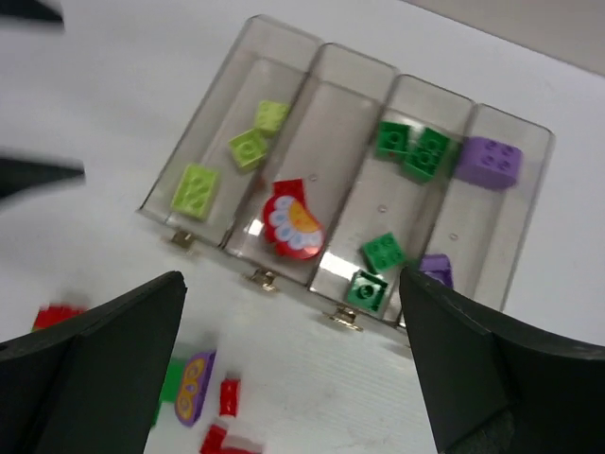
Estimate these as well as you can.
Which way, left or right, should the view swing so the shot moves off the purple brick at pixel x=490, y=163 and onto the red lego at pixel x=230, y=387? left
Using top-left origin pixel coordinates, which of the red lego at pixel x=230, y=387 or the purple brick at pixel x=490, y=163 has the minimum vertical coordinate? the purple brick
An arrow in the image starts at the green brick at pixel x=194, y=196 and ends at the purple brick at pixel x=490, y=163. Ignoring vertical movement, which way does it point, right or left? right
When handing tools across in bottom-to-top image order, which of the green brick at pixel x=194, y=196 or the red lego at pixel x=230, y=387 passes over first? the red lego
